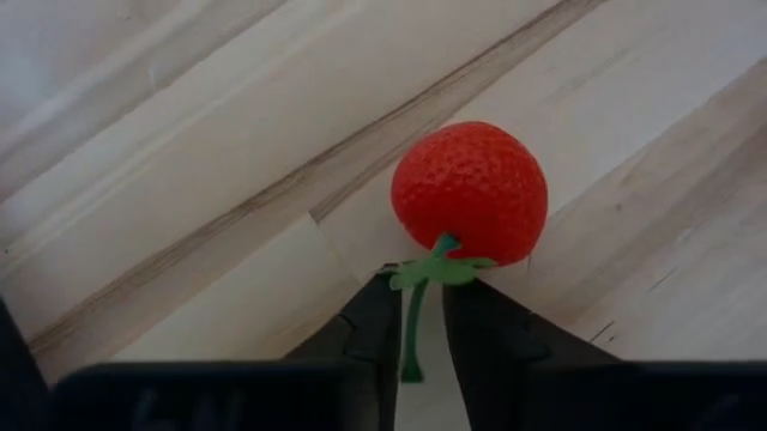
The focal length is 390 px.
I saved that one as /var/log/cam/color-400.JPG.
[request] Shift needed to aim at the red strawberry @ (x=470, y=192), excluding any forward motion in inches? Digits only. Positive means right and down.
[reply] (+0.4, -1.2)
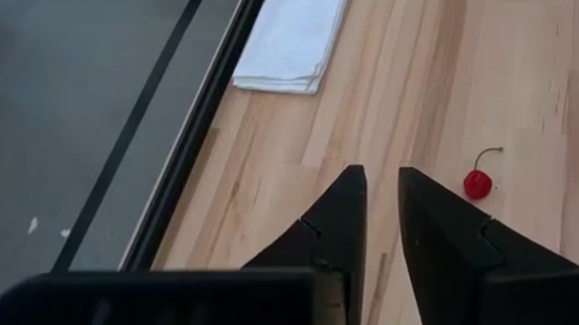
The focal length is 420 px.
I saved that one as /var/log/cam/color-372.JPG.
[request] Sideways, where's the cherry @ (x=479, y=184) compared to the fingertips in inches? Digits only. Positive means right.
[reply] +4.5
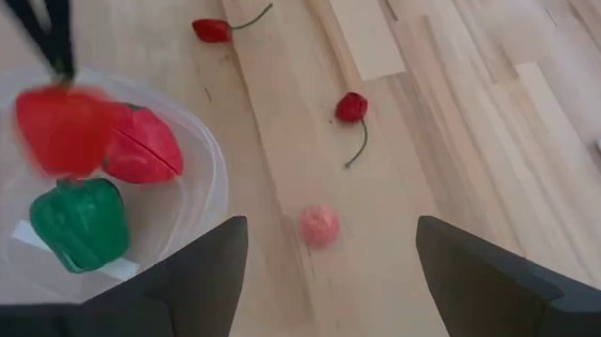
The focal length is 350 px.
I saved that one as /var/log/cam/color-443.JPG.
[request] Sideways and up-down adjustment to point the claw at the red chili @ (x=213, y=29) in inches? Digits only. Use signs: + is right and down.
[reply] (-3.4, -2.4)
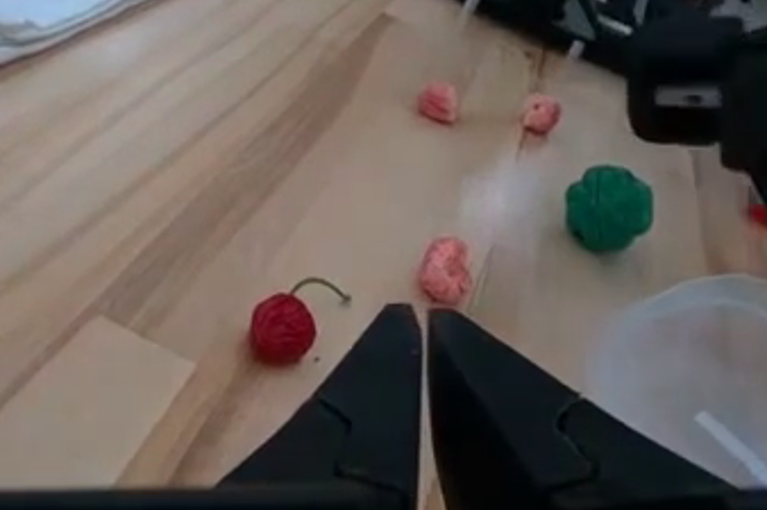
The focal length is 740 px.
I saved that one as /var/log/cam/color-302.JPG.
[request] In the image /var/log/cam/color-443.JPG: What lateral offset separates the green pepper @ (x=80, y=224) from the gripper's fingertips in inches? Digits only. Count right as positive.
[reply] -5.2
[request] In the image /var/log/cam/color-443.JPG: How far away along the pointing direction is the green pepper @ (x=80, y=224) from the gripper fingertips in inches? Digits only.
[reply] 2.7
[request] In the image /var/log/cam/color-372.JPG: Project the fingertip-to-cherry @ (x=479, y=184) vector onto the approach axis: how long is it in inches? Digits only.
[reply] 9.6
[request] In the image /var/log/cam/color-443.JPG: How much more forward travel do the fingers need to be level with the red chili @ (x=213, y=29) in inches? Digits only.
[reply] 8.1
